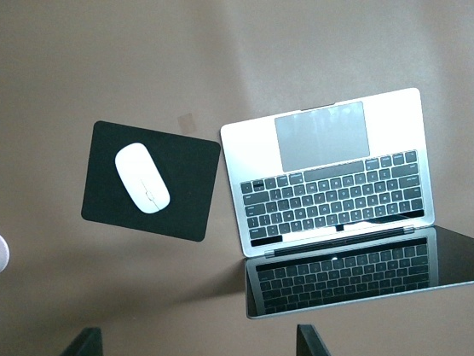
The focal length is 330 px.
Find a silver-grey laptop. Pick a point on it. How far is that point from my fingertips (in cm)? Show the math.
Where the fingertips would meet: pixel (201, 333), depth ~ 16.4 cm
Silver-grey laptop: pixel (335, 174), depth ~ 50.6 cm
Forward = object depth - fingertip depth = 50.6 - 16.4 = 34.2 cm
Right of the fingertips ~ 18.5 cm
Down from the fingertips ~ -11.4 cm
Total distance = sqrt(forward**2 + right**2 + down**2) = sqrt(34.2**2 + 18.5**2 + (-11.4)**2) = 40.5 cm
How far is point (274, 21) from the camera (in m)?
0.492
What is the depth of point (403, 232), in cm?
51.2
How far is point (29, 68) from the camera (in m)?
0.518
